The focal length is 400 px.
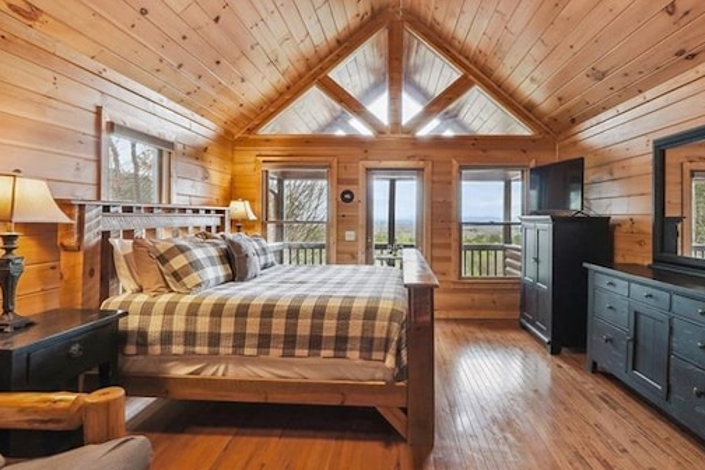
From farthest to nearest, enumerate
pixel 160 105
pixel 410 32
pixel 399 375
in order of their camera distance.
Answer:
1. pixel 410 32
2. pixel 160 105
3. pixel 399 375

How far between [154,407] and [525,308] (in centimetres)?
380

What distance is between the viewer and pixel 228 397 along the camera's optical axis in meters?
2.47

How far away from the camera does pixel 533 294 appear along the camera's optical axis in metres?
4.31

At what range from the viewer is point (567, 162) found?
161 inches

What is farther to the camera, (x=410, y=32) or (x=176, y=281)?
(x=410, y=32)

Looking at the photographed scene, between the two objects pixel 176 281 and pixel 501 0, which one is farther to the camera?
pixel 501 0

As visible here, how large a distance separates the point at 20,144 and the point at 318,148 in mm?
3316

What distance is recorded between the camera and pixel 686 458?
6.67 feet

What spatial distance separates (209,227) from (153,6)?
2.27 metres

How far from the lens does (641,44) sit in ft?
9.26

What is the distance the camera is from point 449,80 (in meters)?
5.00

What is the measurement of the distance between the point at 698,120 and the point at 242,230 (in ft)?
16.0

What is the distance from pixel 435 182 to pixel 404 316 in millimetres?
3241

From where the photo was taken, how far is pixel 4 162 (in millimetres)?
2395

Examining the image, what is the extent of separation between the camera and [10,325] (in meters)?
2.08

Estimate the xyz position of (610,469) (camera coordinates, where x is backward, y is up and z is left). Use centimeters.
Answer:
(-197, -121, -134)

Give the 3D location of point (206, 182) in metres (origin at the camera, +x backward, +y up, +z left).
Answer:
(-4.81, 0.61, 1.66)

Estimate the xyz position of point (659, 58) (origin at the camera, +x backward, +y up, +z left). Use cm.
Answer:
(-284, 136, -236)

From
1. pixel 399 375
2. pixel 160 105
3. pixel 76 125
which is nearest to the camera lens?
pixel 399 375

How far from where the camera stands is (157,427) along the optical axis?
103 inches

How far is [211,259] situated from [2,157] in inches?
48.9

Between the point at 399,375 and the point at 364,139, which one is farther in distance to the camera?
the point at 364,139
